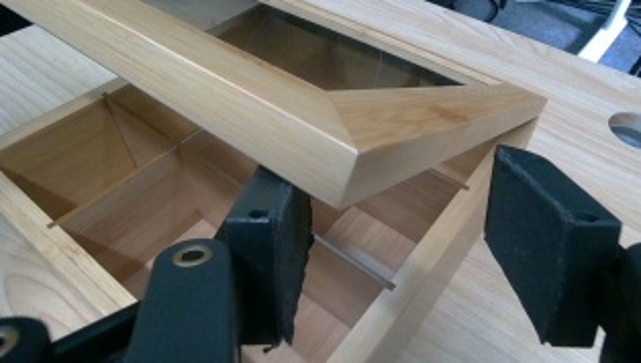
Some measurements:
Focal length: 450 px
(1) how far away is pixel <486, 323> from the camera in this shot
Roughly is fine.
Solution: 25 cm
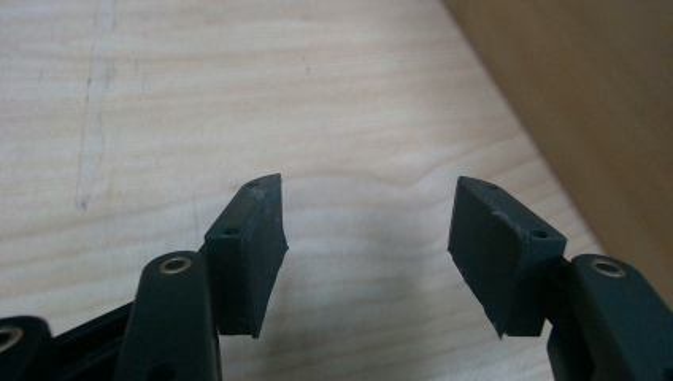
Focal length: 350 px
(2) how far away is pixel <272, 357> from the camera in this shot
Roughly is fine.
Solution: 10 cm
